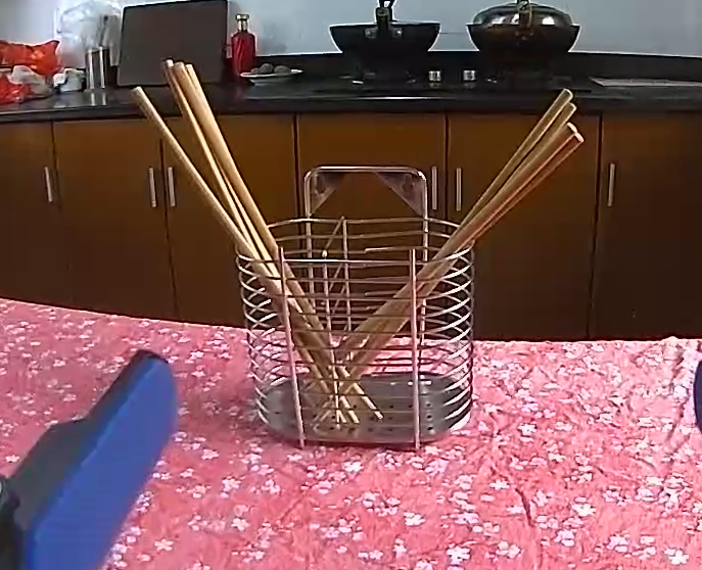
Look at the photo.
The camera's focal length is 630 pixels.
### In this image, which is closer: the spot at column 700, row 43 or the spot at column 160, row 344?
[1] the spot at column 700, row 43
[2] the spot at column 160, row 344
2

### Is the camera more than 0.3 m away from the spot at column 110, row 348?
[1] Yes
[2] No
1

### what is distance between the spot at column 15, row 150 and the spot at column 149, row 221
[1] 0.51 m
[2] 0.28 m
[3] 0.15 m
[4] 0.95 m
1

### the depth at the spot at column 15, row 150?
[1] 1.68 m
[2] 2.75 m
1

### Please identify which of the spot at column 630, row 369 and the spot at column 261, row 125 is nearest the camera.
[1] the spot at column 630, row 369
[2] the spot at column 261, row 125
1

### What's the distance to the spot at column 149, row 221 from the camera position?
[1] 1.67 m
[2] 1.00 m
1

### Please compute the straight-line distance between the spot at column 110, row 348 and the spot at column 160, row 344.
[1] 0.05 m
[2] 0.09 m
1

